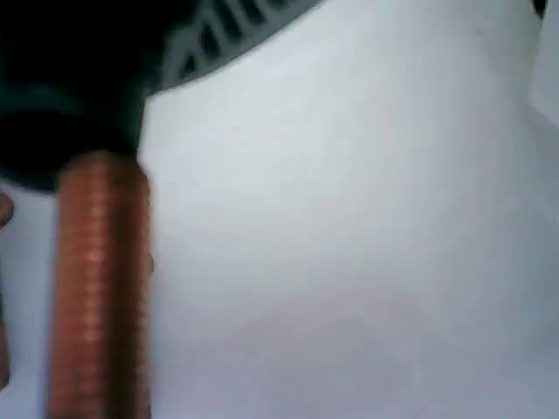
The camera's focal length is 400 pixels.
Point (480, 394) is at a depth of 19.6 centimeters.
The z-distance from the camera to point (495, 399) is 19.5 centimeters.
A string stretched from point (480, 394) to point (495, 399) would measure 0.7 centimeters.
